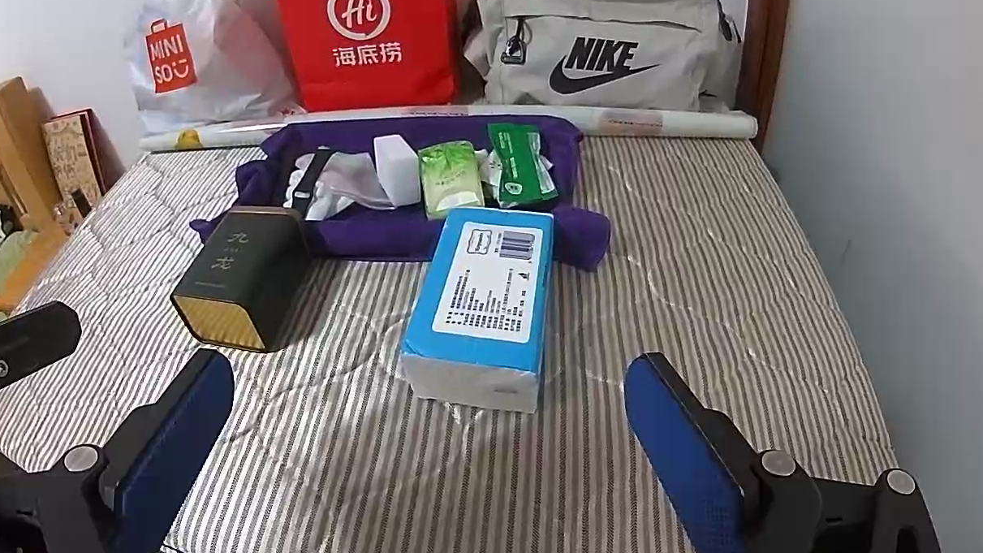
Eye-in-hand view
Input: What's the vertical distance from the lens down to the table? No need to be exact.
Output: roughly 32 cm
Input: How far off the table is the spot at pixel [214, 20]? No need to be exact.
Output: roughly 19 cm
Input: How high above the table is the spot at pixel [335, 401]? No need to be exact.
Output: roughly 0 cm
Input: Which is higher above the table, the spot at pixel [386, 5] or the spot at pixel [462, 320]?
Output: the spot at pixel [386, 5]
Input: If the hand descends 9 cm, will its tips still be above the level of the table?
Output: yes
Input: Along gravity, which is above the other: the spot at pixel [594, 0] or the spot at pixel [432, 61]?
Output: the spot at pixel [594, 0]
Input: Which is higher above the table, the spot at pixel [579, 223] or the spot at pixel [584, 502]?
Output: the spot at pixel [579, 223]
